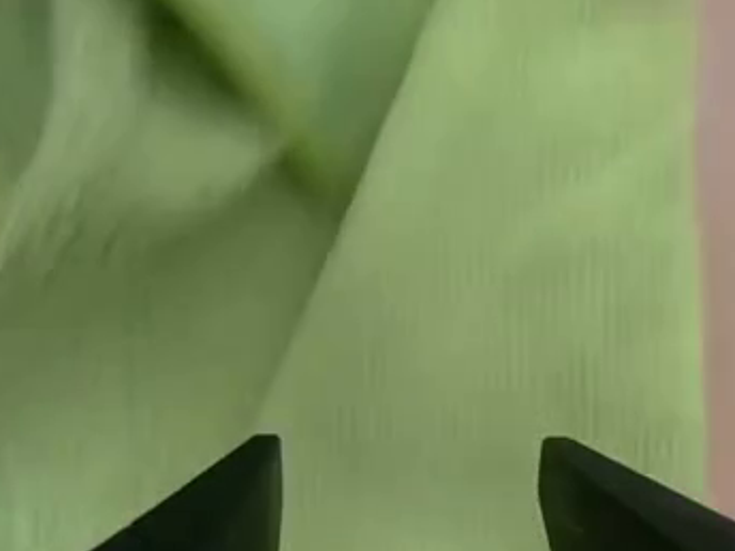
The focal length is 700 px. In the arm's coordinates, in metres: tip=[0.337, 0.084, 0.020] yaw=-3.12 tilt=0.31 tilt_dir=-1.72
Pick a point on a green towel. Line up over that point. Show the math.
Green towel: pixel (310, 174)
Where the gripper would land: (405, 431)
Offset right in the image: about -0.019 m
Offset up in the image: about 0.050 m
Image right, in the arm's axes = (cos(yaw), sin(yaw)) = (cos(-3.12), sin(-3.12)) = (-1.000, -0.022)
Image up, in the arm's axes = (-sin(yaw), cos(yaw)) = (0.022, -1.000)
Move = offset right * image right + offset up * image up = -0.019 * (-1.000, -0.022) + 0.050 * (0.022, -1.000) = (0.020, -0.050) m
Goal = tip + move = (0.337, 0.084) + (0.020, -0.050) = (0.357, 0.034) m
Length of the move = sqrt(0.020^2 + (-0.050)^2) = 0.054 m
Lined up to begin with (within 0.02 m)? 0.054 >= 0.02, so no
